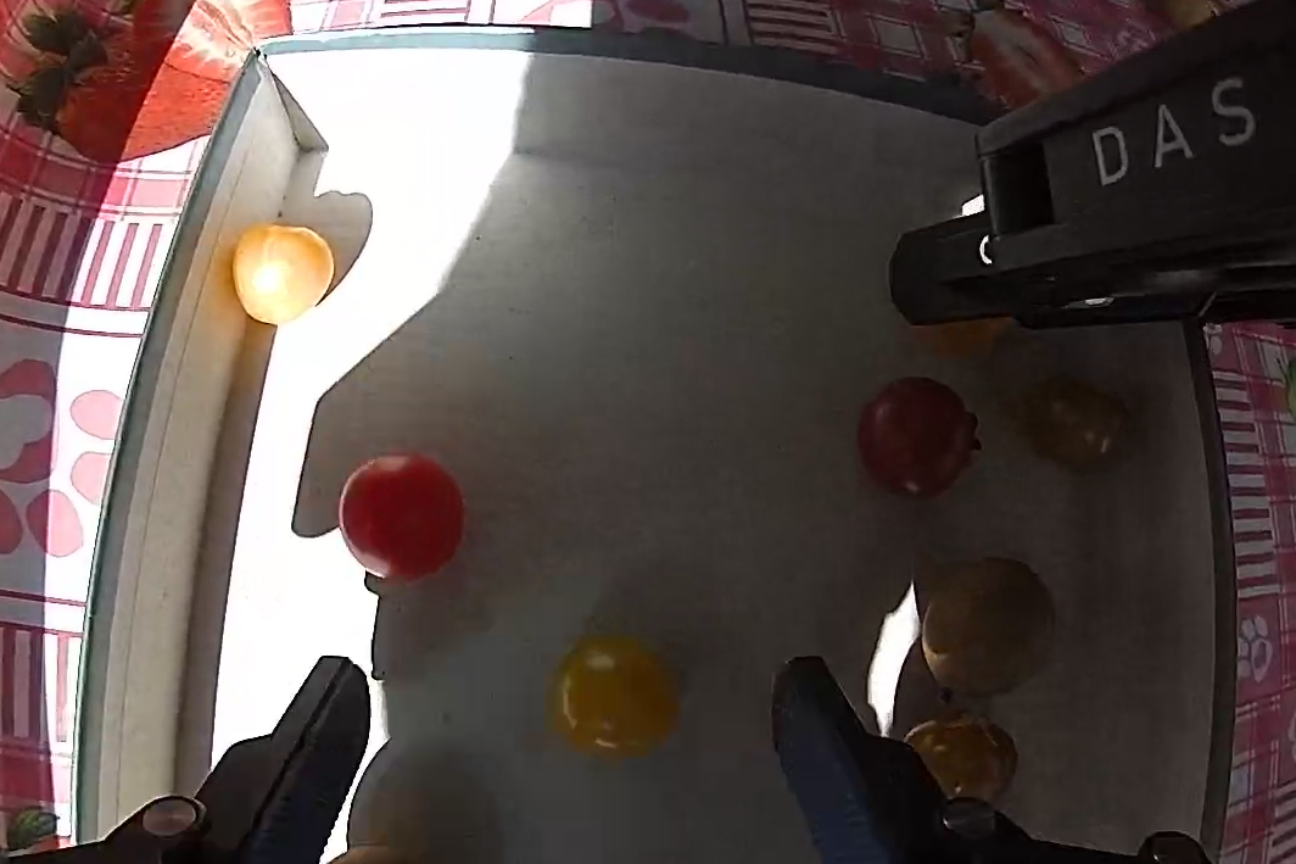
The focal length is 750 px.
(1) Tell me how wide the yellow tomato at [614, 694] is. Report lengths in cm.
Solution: The breadth of the yellow tomato at [614, 694] is about 2.2 centimeters.
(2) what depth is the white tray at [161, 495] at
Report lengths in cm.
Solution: The z-distance from the camera to the white tray at [161, 495] is 12.1 centimeters.
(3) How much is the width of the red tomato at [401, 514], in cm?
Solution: From the image, the width of the red tomato at [401, 514] is estimated at 2.2 centimeters.
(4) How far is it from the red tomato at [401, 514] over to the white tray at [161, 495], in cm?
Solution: In the real scene, the red tomato at [401, 514] and the white tray at [161, 495] are separated by 4.6 centimeters, point to point.
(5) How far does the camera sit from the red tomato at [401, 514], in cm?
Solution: Looking through the camera, the red tomato at [401, 514] is about 12.0 centimeters away.
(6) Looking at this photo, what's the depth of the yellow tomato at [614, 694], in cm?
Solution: From the lens, the yellow tomato at [614, 694] is about 11.8 centimeters away.
